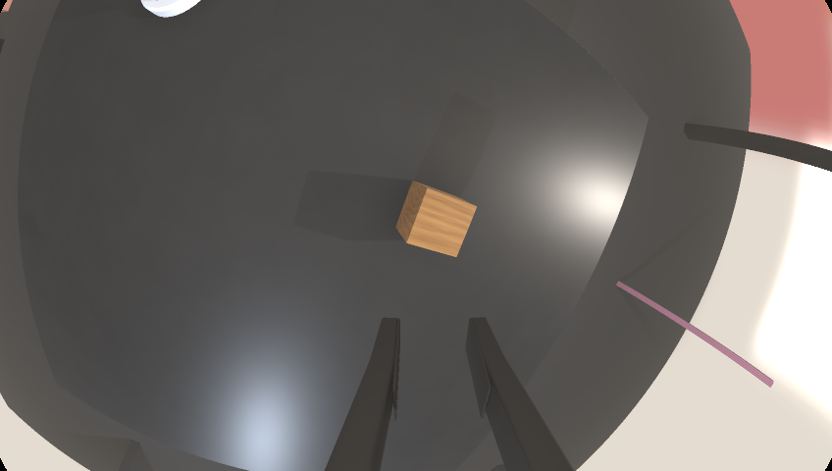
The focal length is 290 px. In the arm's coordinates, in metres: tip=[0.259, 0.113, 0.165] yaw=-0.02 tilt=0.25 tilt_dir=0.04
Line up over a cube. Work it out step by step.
Cube: pixel (435, 219)
Going straight down, the gripper lands at: (380, 228)
Offset right in the image ≈ 0.039 m
Offset up in the image ≈ 0.019 m
Image right, in the arm's axes = (cos(yaw), sin(yaw)) = (cos(-0.02), sin(-0.02)) = (1.000, -0.020)
Image up, in the arm's axes = (-sin(yaw), cos(yaw)) = (0.020, 1.000)
Move = offset right · image right + offset up · image up = 0.039 · (1.000, -0.020) + 0.019 · (0.020, 1.000) = (0.039, 0.018) m
New position = tip + move = (0.259, 0.113) + (0.039, 0.018) = (0.298, 0.131) m
Distance to move = √(0.039² + 0.018²) = 0.043 m
Already lined up (within 0.02 m)? 0.043 ≥ 0.02, so no
